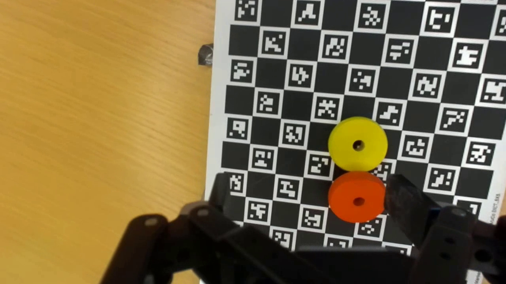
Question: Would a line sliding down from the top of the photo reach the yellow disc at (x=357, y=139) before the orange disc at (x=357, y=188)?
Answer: yes

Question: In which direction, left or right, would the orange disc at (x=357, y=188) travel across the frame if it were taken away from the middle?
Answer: right

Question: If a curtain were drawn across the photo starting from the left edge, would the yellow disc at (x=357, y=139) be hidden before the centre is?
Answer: no

